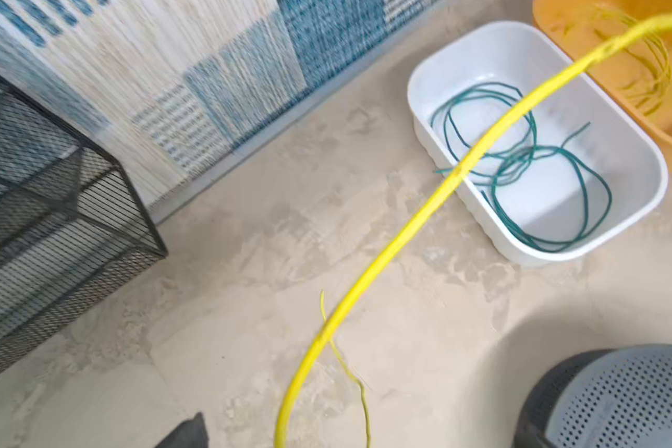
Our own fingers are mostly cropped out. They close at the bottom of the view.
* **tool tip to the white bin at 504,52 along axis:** 39.5 centimeters
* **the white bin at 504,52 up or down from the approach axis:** up
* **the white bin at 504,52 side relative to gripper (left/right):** right
